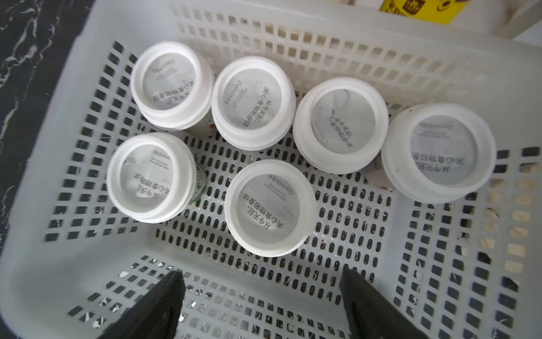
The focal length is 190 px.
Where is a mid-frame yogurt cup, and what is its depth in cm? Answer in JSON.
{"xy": [271, 208], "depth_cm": 15.1}
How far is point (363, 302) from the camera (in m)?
0.080
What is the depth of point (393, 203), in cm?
20.9
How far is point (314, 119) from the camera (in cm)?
15.1
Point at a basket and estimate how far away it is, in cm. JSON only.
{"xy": [53, 264], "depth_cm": 15.2}
